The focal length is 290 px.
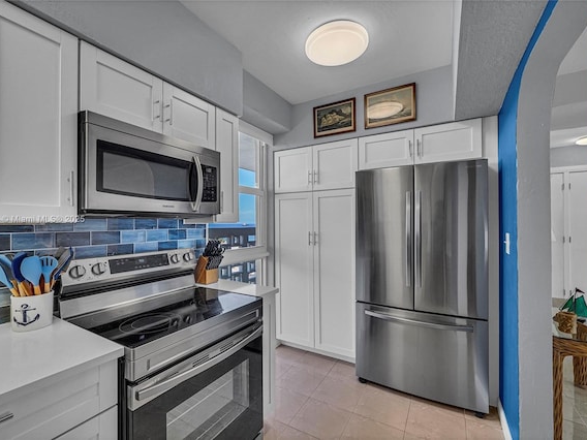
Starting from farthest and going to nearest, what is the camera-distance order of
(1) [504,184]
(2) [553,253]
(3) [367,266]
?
1. (2) [553,253]
2. (3) [367,266]
3. (1) [504,184]

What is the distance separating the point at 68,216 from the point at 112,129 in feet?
1.43

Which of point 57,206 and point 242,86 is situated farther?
point 242,86

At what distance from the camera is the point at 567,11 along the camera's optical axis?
44.3 inches

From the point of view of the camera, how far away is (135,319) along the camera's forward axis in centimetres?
135

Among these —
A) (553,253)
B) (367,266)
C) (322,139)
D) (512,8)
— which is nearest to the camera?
(512,8)

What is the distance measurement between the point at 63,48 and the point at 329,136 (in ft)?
7.04

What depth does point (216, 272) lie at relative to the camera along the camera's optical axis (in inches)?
81.6

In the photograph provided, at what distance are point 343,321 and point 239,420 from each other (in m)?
1.49

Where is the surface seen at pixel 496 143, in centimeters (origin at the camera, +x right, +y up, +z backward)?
(152, 58, -226)

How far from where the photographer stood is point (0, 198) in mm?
1047

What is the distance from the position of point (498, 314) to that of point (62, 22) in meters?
3.05

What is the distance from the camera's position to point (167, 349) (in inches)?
45.5

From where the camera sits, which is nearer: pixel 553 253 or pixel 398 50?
pixel 398 50

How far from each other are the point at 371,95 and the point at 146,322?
2.51m

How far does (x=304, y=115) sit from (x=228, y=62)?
1141mm

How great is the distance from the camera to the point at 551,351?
1.52 m

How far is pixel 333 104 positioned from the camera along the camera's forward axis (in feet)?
9.40

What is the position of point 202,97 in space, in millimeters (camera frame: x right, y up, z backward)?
(-589, 785, -1861)

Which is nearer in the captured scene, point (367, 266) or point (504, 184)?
point (504, 184)

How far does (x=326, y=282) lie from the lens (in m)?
2.89

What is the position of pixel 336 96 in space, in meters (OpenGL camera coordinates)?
(0.41, 1.20, -2.86)

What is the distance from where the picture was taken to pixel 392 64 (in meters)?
2.35
